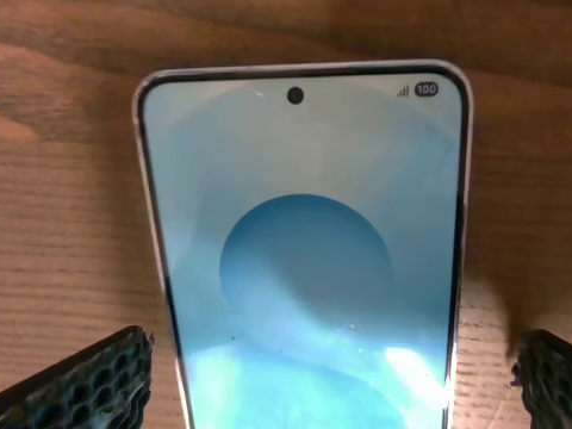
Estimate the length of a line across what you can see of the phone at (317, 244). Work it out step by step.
Actual size ≈ 6.9 cm
Endpoints: (155, 244), (462, 244)
Apparent size = 462 - 155 = 307 px
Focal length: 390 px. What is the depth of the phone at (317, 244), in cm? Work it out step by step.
Depth = focal length × actual size / apparent size = 390 × 6.9 / 307 = 8.8 cm
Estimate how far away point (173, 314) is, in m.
0.094
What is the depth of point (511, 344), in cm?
9.9
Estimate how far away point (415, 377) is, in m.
0.093
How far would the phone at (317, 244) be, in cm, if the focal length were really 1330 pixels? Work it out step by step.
Depth = focal length × actual size / apparent size = 1330 × 6.9 / 307 = 29.9 cm
